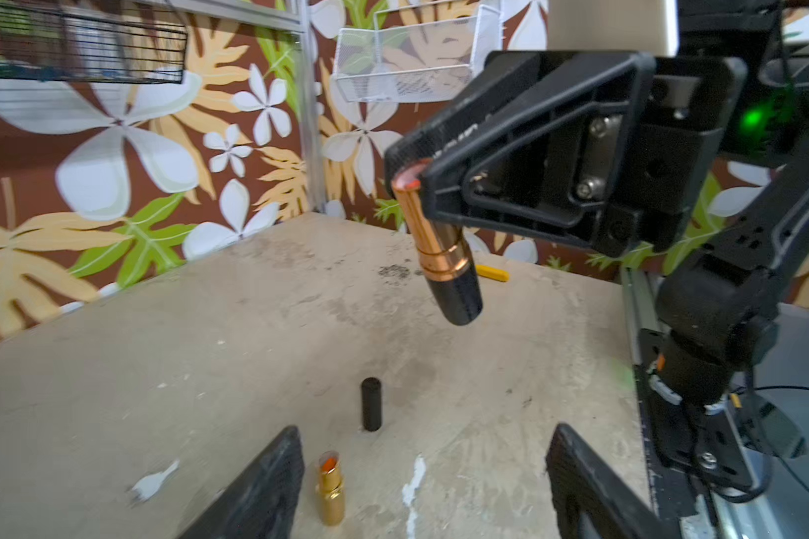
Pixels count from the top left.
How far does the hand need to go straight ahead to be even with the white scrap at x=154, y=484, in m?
0.102 metres along the approach axis.

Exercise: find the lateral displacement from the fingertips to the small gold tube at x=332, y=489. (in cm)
Around 7.0 centimetres left.

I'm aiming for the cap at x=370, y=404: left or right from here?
Pretty sure it's left.

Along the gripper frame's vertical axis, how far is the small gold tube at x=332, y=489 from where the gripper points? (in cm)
It's 15.9 centimetres down in the gripper's frame.

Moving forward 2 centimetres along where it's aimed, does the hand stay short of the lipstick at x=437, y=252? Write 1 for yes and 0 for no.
1

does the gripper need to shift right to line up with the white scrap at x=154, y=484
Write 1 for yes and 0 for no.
0

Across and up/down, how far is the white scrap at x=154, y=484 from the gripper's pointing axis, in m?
Move the gripper 0.226 metres left and 0.191 metres down.

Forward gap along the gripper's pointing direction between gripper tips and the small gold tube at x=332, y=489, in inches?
About 3.1 inches.

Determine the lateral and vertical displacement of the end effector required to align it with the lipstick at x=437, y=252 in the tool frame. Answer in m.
The in-plane displacement from the gripper axis to the lipstick at x=437, y=252 amounts to 0.002 metres right and 0.035 metres up.

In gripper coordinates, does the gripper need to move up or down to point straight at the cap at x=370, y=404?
For pointing at the cap at x=370, y=404, the required vertical shift in the gripper frame is down.

